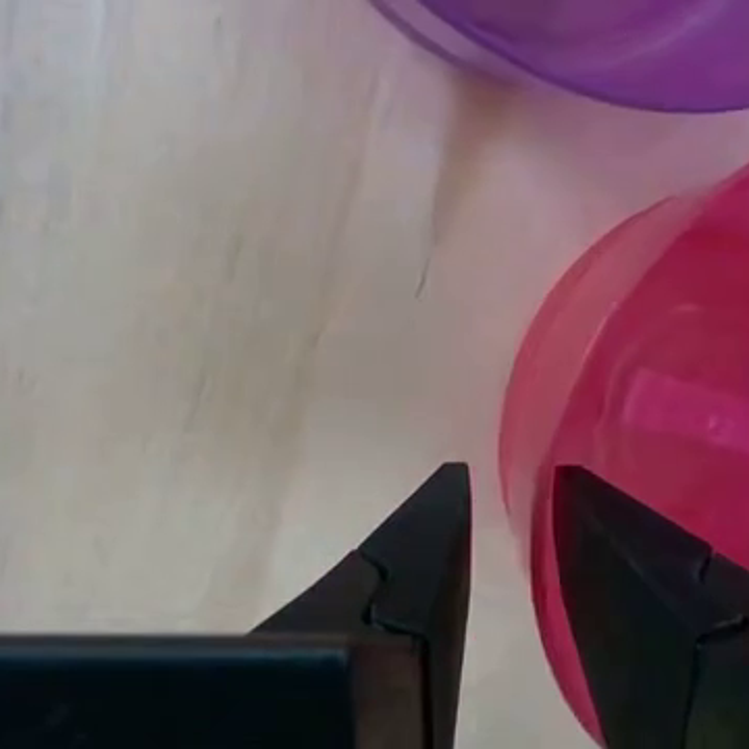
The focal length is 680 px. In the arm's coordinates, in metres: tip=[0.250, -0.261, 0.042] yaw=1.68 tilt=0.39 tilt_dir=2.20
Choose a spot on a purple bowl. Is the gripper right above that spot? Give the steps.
Purple bowl: at (673, 55)
Spot straight below the gripper: (431, 441)
Offset right in the image ≈ 0.040 m
Offset up in the image ≈ 0.077 m
Image right, in the arm's axes = (cos(yaw), sin(yaw)) = (cos(1.68), sin(1.68)) = (-0.109, 0.994)
Image up, in the arm's axes = (-sin(yaw), cos(yaw)) = (-0.994, -0.109)
Move = offset right · image right + offset up · image up = 0.040 · (-0.109, 0.994) + 0.077 · (-0.994, -0.109) = (-0.081, 0.031) m
New position = tip + move = (0.250, -0.261) + (-0.081, 0.031) = (0.169, -0.230) m
Length of the move = √((-0.081)² + 0.031²) = 0.087 m
Lined up (within 0.02 m)? 0.087 ≥ 0.02, so no
